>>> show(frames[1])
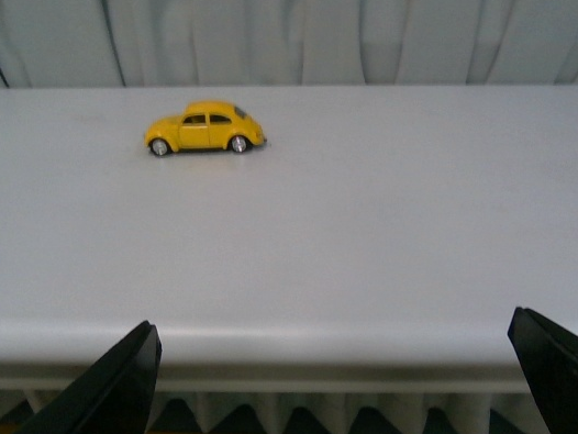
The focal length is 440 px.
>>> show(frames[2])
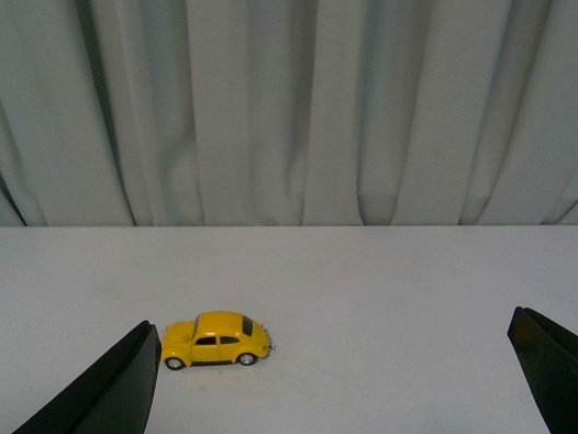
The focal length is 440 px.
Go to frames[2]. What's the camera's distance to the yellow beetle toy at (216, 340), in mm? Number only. 387
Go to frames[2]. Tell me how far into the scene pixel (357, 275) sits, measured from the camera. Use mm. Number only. 557
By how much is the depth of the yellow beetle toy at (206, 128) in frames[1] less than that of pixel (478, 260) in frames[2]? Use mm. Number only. 134
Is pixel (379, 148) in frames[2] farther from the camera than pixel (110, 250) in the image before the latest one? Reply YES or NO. YES
